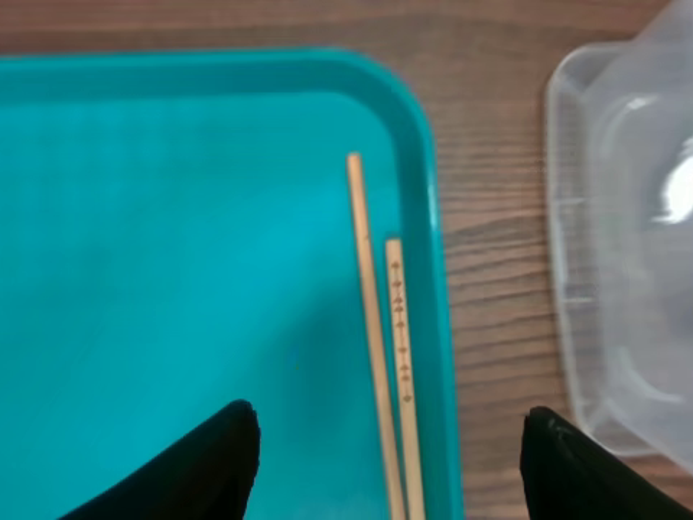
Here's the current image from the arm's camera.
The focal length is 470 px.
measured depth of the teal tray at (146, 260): 9 in.
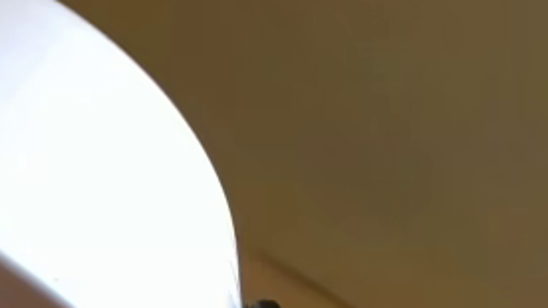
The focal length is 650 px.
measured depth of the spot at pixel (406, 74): 18 in.
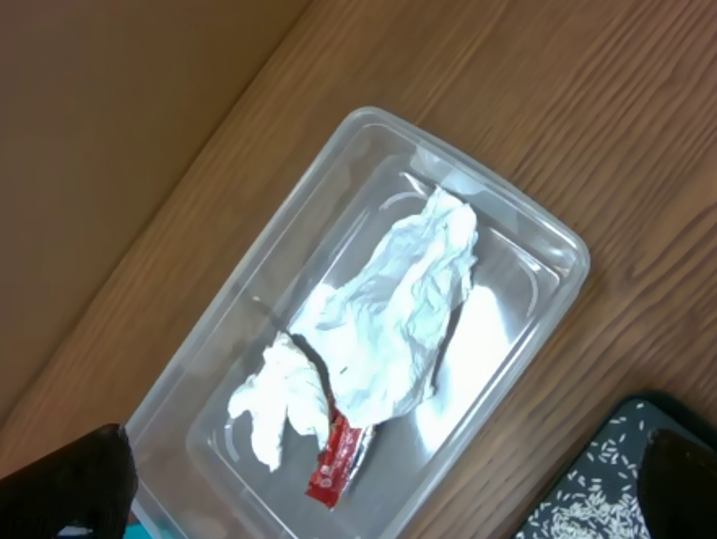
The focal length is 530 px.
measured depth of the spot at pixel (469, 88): 17 in.
